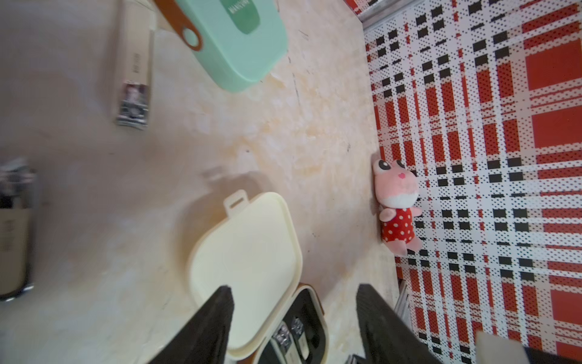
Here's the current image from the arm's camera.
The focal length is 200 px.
Before grasping the shut mint green case at [232, 40], should you move the gripper right? (yes/no)
No.

For alignment with the clipper at [133, 62], how should the TCP move sideways and vertically in the tool frame? Use inches.
left 4.1 / up 3.6

wrist view, fingers at the shut mint green case at [232, 40], up or down?
up

How far to go forward till I'm level with the clipper at [133, 62]? Use inches.
3.5

What is the remaining forward travel for the fingers to reach the shut mint green case at [232, 40]? Use inches.
5.4

